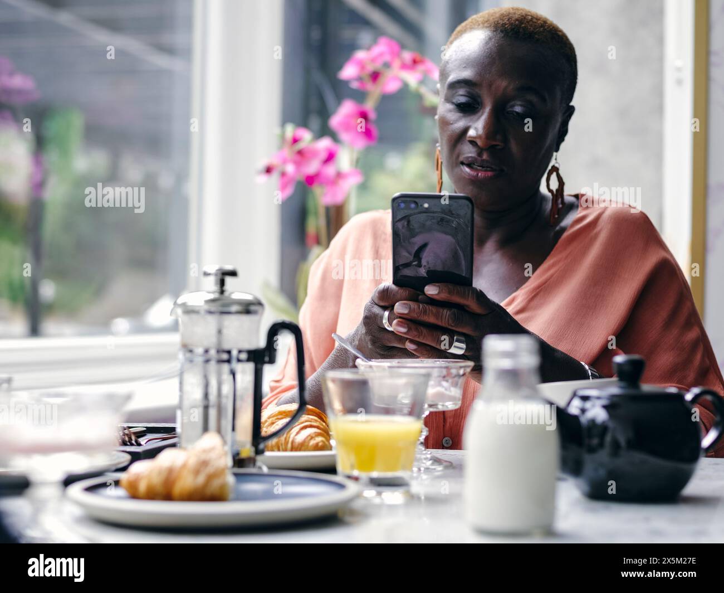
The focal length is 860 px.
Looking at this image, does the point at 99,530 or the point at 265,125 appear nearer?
the point at 99,530

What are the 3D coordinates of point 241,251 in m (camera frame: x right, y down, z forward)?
(-0.40, -0.15, 2.89)

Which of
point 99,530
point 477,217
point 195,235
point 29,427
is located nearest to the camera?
point 99,530

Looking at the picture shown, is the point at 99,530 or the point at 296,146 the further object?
the point at 296,146

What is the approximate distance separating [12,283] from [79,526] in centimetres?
164

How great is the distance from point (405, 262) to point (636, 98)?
5.82ft

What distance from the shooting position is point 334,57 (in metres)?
3.13

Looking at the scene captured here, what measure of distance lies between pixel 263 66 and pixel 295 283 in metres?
0.75

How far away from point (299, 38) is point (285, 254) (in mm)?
777

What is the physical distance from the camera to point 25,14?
2.21 m

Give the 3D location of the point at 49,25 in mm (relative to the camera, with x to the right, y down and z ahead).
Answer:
(-835, -723, 2303)

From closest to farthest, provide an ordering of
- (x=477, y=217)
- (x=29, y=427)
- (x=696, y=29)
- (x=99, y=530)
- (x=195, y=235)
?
1. (x=99, y=530)
2. (x=29, y=427)
3. (x=477, y=217)
4. (x=696, y=29)
5. (x=195, y=235)

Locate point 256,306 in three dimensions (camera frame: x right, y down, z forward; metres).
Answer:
(-0.11, 0.01, 0.90)

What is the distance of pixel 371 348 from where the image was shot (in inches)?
54.7

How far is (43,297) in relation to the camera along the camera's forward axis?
2295mm

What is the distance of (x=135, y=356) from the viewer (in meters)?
2.51

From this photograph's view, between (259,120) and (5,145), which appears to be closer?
(5,145)

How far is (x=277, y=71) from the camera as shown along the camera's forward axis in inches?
115

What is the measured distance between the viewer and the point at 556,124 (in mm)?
1736

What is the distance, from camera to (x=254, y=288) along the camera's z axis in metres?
2.91

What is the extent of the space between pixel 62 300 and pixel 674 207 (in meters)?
1.74

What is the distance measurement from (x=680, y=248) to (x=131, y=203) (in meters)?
1.61

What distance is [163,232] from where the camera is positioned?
9.11 ft
